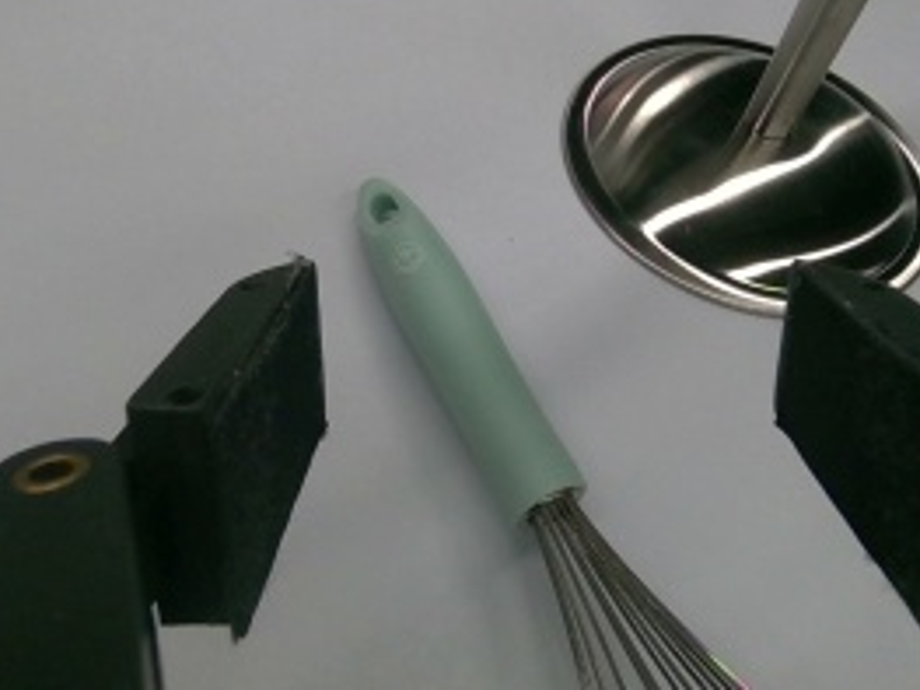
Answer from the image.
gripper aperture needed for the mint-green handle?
2.2 cm
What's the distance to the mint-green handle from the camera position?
19.0 cm
